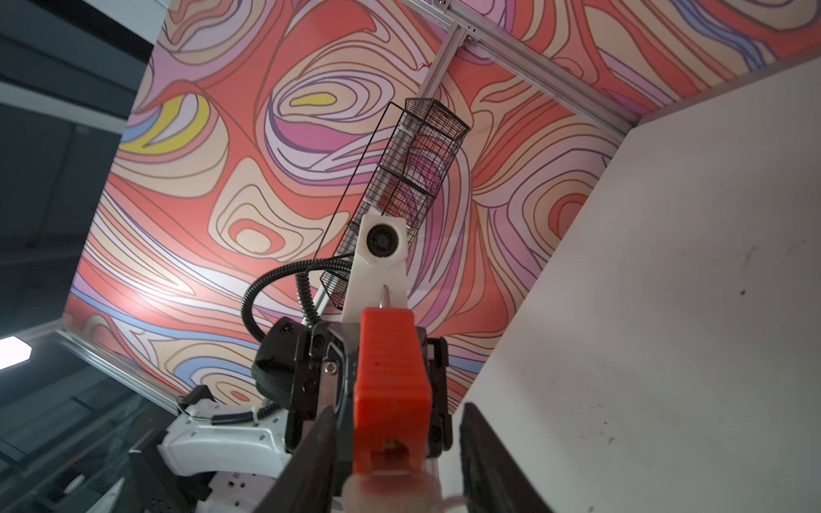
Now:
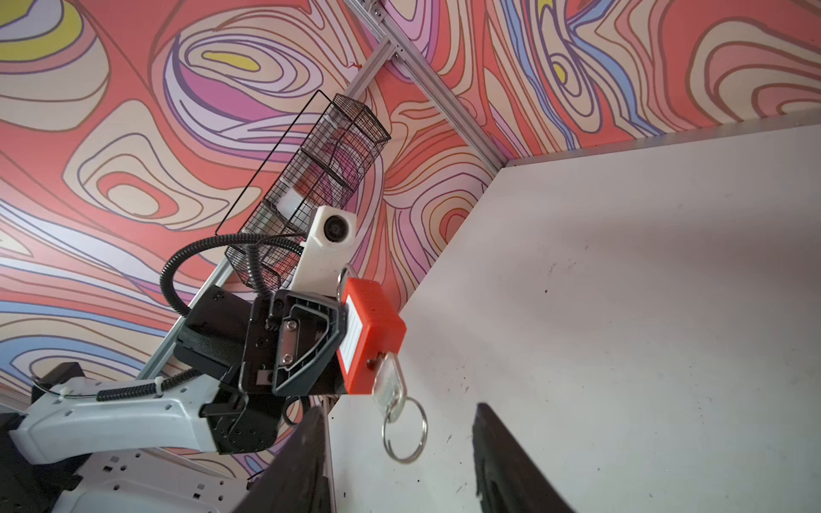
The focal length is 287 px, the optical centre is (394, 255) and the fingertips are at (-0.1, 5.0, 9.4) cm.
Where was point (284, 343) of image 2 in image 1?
[323, 390]
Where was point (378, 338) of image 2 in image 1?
[375, 416]
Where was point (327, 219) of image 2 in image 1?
[369, 231]
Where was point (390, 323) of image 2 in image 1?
[397, 391]
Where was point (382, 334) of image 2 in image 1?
[382, 410]
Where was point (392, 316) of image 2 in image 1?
[406, 375]
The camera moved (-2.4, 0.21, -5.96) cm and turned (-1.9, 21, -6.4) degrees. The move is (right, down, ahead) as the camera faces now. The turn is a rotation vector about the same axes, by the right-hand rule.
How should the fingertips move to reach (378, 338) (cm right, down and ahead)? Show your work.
Match in image 1: (375, 416)
Lens distortion: small
With the camera's turn undone = (375, 416) rotated by (1.9, -21, 6.4) degrees = (243, 411)
Parallax in x = 243 - 378 = -135 px
Pixels from centre = 243 - 394 = -151 px
Depth = (focal length × move right - pixels from centre × move ahead) / parallax = (287 × (-2.4) - (-151) × (-5.96)) / (-135) = (-688.8 - 899.96) / (-135) = -1588.76 / (-135) = 11.8 cm
Right of the camera ≈ -0.6 cm
Down from the camera ≈ 3.2 cm
From the fingertips = (right, down, depth) - fingertips = (-0.6, 3.2, 11.8) - (-0.1, 5.0, 9.4) = (-0.5, -1.8, 2.4) cm
Between the fingers? no
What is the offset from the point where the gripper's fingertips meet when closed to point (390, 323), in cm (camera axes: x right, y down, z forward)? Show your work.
Match in image 1: (397, 391)
Lens distortion: small
With the camera's turn undone = (397, 391) rotated by (1.9, -21, 6.4) degrees = (272, 383)
Parallax in x = 272 - 390 = -118 px
Pixels from centre = 272 - 394 = -122 px
Depth = (focal length × move right - pixels from centre × move ahead) / parallax = (287 × (-2.4) - (-122) × (-5.96)) / (-118) = (-688.8 - 727.12) / (-118) = -1415.92 / (-118) = 12.0 cm
Right of the camera = (x - centre x) × depth / focal length = (390 - 394) × 12.0 / 287 = -0.2 cm
Down from the camera = (y - centre y) × depth / focal length = (323 - 255) × 12.0 / 287 = 2.8 cm
From the fingertips = (right, down, depth) - fingertips = (-0.2, 2.8, 12.0) - (-0.1, 5.0, 9.4) = (-0.1, -2.2, 2.6) cm
Between the fingers? no
